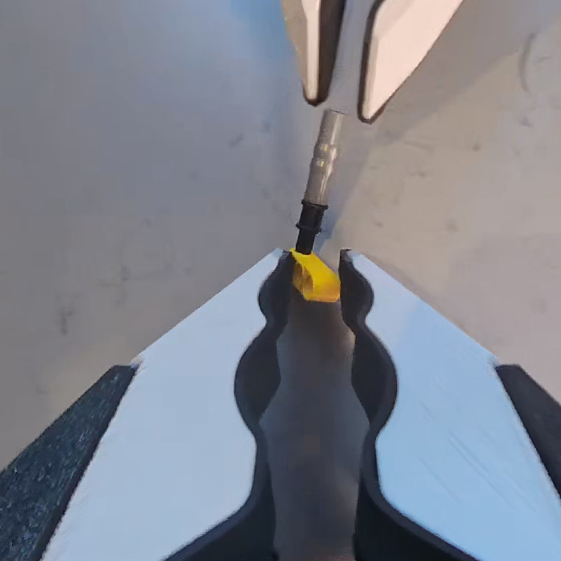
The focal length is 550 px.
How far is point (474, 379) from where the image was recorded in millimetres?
89

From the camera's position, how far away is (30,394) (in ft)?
0.556

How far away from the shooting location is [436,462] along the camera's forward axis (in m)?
0.074

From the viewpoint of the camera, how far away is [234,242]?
16.8cm

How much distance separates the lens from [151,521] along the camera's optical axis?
0.069m

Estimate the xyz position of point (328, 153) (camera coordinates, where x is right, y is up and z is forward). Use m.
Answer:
(0.014, 0.034, 0.151)

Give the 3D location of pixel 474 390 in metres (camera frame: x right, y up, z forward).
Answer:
(0.032, -0.019, 0.086)

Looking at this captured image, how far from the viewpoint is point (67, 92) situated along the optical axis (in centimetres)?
18.8

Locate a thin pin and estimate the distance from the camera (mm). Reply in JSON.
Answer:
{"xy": [322, 166], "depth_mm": 150}

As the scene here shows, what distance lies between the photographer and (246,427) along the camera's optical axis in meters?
0.082

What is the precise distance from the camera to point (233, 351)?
0.322 ft
